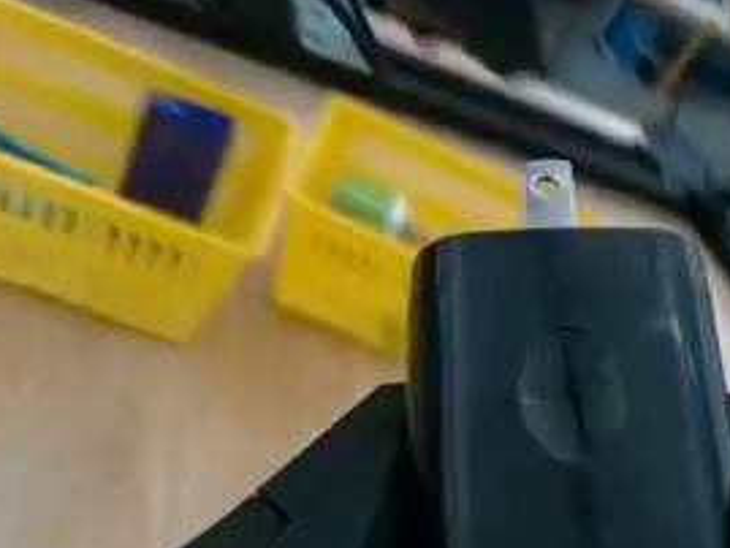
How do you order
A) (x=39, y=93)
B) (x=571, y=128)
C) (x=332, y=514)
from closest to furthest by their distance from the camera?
(x=332, y=514)
(x=39, y=93)
(x=571, y=128)

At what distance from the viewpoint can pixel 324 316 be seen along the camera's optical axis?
36.4 centimetres

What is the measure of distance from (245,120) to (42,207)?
0.111 meters

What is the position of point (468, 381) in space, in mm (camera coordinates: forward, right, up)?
(83, 10, -10)

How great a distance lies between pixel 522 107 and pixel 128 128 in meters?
0.348

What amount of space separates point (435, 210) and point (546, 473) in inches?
14.33

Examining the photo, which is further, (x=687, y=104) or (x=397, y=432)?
(x=687, y=104)

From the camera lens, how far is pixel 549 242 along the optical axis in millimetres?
88

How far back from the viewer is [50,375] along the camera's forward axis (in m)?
0.298

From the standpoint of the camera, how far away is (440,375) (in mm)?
84

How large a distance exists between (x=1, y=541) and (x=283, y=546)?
8.20 inches

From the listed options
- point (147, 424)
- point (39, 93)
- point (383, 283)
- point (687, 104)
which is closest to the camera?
point (147, 424)

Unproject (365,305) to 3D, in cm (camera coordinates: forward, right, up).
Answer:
(35.6, 0.1, -1.3)

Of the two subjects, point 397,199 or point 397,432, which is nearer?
point 397,432

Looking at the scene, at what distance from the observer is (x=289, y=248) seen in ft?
1.137

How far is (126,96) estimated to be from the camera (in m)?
0.384

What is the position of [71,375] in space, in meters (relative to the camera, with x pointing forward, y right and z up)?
(0.301, -0.095, -0.033)

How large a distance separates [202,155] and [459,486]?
27.7cm

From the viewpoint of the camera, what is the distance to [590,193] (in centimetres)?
61.9

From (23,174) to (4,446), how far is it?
8.3 centimetres

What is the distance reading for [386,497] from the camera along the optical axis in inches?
3.05

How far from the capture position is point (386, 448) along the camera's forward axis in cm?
8.6

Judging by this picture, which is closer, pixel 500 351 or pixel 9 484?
pixel 500 351
